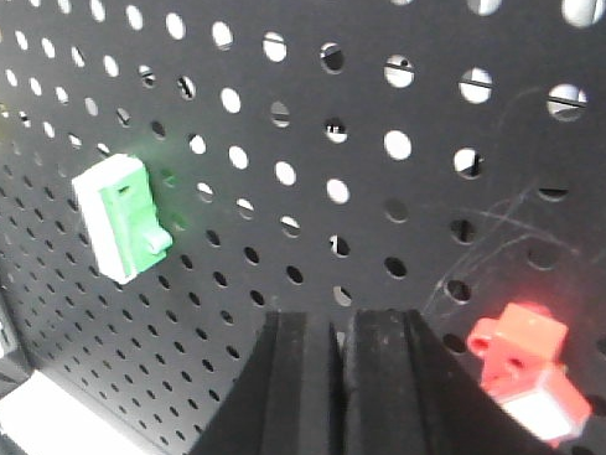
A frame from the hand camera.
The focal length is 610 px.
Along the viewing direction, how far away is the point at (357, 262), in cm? around 16.6 cm
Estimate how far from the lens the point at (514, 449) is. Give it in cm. around 7.2 cm
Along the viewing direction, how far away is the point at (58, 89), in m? around 0.218 m
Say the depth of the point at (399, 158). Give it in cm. around 14.2 cm
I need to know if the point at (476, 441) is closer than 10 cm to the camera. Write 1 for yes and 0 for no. 1
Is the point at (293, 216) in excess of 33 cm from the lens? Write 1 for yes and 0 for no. 0
